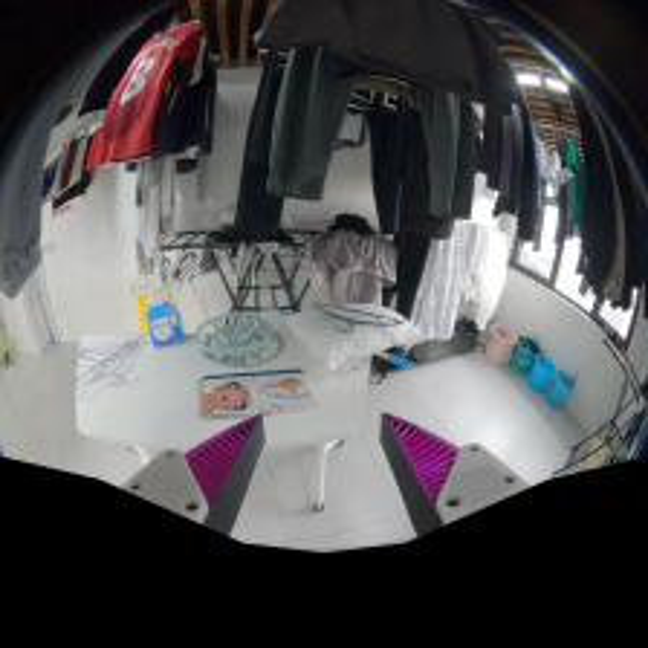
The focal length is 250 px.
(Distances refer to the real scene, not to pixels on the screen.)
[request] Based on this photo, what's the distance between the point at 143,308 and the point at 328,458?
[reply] It's about 5.8 feet.
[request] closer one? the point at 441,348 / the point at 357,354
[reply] The point at 357,354.
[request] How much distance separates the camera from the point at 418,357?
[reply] Depth: 7.8 feet.
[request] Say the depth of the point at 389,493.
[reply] Maybe 3.9 feet.
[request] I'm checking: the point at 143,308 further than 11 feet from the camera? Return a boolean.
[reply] false
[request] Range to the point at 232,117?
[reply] It's about 4.3 feet away.
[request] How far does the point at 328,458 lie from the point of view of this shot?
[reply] About 4.6 feet.
